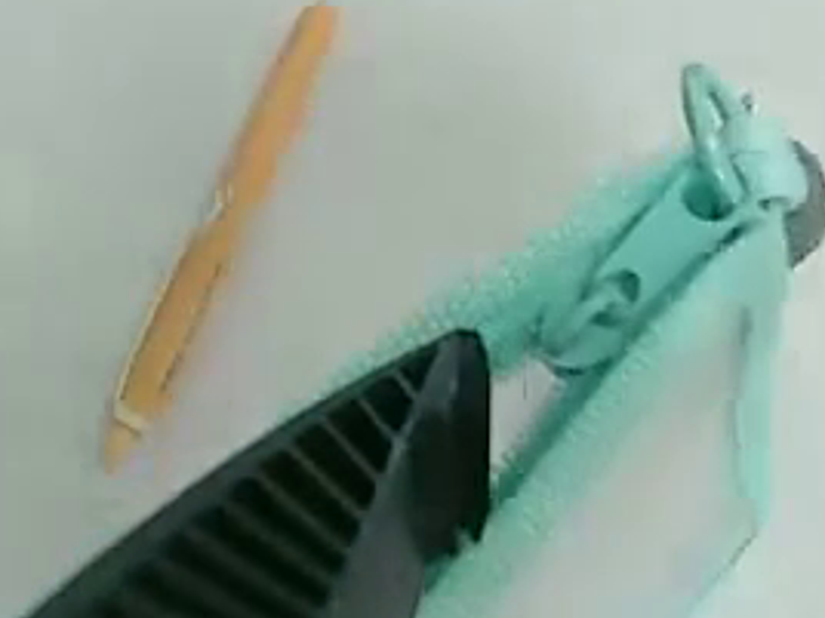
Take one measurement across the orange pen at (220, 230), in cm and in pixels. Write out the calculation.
Real size ≈ 13.7 cm
Edge pixels: (105, 466), (329, 8)
Apparent size = √((329 - 105)² + (466 - 8)²) = 510 px
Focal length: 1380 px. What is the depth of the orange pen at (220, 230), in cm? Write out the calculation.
Depth = focal length × real size / apparent size = 1380 × 13.7 / 510 = 37.1 cm
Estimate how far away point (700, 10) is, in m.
0.381
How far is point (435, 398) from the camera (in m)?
0.125
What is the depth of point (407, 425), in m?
0.120
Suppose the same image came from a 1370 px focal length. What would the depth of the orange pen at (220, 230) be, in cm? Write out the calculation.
Depth = focal length × real size / apparent size = 1370 × 13.7 / 510 = 36.8 cm
